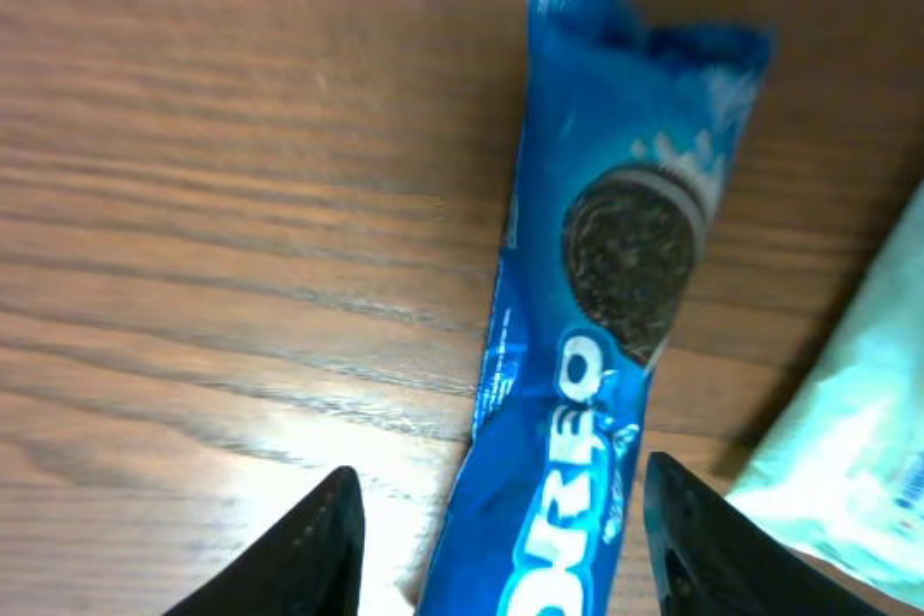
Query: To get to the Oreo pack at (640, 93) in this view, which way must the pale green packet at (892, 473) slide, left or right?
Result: Left.
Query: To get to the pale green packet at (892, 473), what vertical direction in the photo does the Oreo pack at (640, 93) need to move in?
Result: Down.
